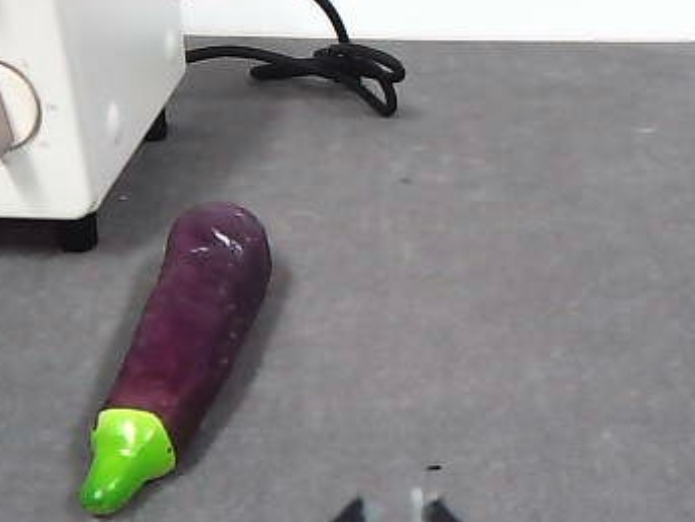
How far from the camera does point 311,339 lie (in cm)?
37.6

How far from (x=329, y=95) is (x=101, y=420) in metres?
0.394

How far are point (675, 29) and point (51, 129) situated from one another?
0.561m

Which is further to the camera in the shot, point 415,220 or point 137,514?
point 415,220

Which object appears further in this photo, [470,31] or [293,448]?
[470,31]

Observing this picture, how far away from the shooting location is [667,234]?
0.462 m

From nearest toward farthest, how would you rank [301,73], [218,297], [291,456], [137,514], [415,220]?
1. [137,514]
2. [291,456]
3. [218,297]
4. [415,220]
5. [301,73]

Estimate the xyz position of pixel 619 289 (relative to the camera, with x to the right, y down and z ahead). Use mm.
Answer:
(125, 13, 412)

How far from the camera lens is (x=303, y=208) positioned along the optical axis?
0.486 m

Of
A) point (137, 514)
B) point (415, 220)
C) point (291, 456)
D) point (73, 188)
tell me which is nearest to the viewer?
point (137, 514)

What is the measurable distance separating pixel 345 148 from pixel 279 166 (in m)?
0.049

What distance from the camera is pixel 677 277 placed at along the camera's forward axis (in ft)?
1.388

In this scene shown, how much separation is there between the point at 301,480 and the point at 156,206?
8.91 inches

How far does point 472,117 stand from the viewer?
1.996 feet

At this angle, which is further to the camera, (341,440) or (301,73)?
(301,73)

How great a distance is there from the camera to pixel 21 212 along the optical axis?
407 millimetres

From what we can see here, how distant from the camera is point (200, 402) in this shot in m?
0.312

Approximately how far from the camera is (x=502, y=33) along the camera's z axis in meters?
0.769

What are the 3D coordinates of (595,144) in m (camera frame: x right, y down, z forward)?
(0.155, -0.073, 0.570)

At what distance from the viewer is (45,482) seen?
0.987ft

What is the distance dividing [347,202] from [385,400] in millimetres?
177

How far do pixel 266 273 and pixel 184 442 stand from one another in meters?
0.103

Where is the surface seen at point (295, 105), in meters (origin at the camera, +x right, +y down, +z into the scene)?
(-0.035, -0.104, 0.626)
